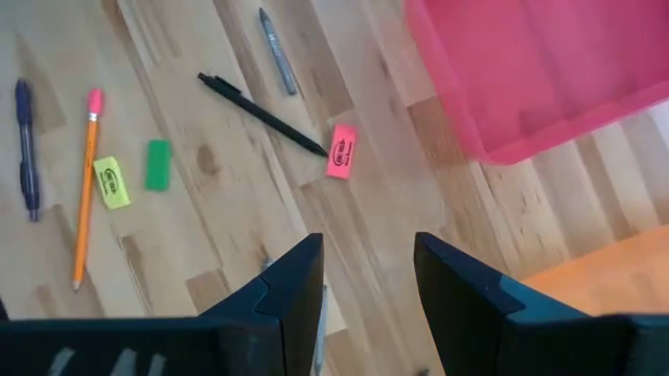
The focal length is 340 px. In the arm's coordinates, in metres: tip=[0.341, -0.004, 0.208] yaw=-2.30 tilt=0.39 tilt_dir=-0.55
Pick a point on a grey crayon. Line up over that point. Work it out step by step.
Grey crayon: pixel (278, 51)
Going straight down, the gripper lands at: (369, 213)
Gap right in the picture ≈ -0.086 m
Gap up in the picture ≈ 0.153 m
Picture right, in the arm's axes = (cos(yaw), sin(yaw)) = (cos(-2.30), sin(-2.30)) = (-0.666, -0.746)
Picture up, in the arm's axes = (-sin(yaw), cos(yaw)) = (0.746, -0.666)
Move = gap right × picture right + gap up × picture up = -0.086 × (-0.666, -0.746) + 0.153 × (0.746, -0.666) = (0.171, -0.038) m
Target = tip + move = (0.341, -0.004) + (0.171, -0.038) = (0.512, -0.042) m
Distance to move = √(0.171² + (-0.038)²) = 0.175 m
Lined up already (within 0.02 m)? 0.175 ≥ 0.02, so no
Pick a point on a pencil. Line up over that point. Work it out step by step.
Pencil: pixel (87, 188)
Going straight down, the gripper lands at: (369, 213)
Gap right in the picture ≈ -0.275 m
Gap up in the picture ≈ 0.024 m
Picture right, in the arm's axes = (cos(yaw), sin(yaw)) = (cos(-2.30), sin(-2.30)) = (-0.666, -0.746)
Picture up, in the arm's axes = (-sin(yaw), cos(yaw)) = (0.746, -0.666)
Move = gap right × picture right + gap up × picture up = -0.275 × (-0.666, -0.746) + 0.024 × (0.746, -0.666) = (0.201, 0.189) m
Target = tip + move = (0.341, -0.004) + (0.201, 0.189) = (0.542, 0.185) m
Distance to move = √(0.201² + 0.189²) = 0.276 m
Lined up already (within 0.02 m)? 0.276 ≥ 0.02, so no
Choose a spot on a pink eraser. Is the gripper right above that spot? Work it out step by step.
Pink eraser: pixel (342, 149)
Going straight down, the gripper lands at: (369, 213)
Gap right in the picture ≈ -0.025 m
Gap up in the picture ≈ 0.059 m
Picture right, in the arm's axes = (cos(yaw), sin(yaw)) = (cos(-2.30), sin(-2.30)) = (-0.666, -0.746)
Picture up, in the arm's axes = (-sin(yaw), cos(yaw)) = (0.746, -0.666)
Move = gap right × picture right + gap up × picture up = -0.025 × (-0.666, -0.746) + 0.059 × (0.746, -0.666) = (0.061, -0.021) m
Target = tip + move = (0.341, -0.004) + (0.061, -0.021) = (0.402, -0.025) m
Distance to move = √(0.061² + (-0.021)²) = 0.065 m
Lined up (within 0.02 m)? 0.065 ≥ 0.02, so no
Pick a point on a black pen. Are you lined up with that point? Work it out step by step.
Black pen: pixel (261, 113)
Going straight down, the gripper lands at: (369, 213)
Gap right in the picture ≈ -0.102 m
Gap up in the picture ≈ 0.096 m
Picture right, in the arm's axes = (cos(yaw), sin(yaw)) = (cos(-2.30), sin(-2.30)) = (-0.666, -0.746)
Picture up, in the arm's axes = (-sin(yaw), cos(yaw)) = (0.746, -0.666)
Move = gap right × picture right + gap up × picture up = -0.102 × (-0.666, -0.746) + 0.096 × (0.746, -0.666) = (0.140, 0.012) m
Target = tip + move = (0.341, -0.004) + (0.140, 0.012) = (0.481, 0.008) m
Distance to move = √(0.140² + 0.012²) = 0.141 m
Lined up (within 0.02 m)? 0.141 ≥ 0.02, so no
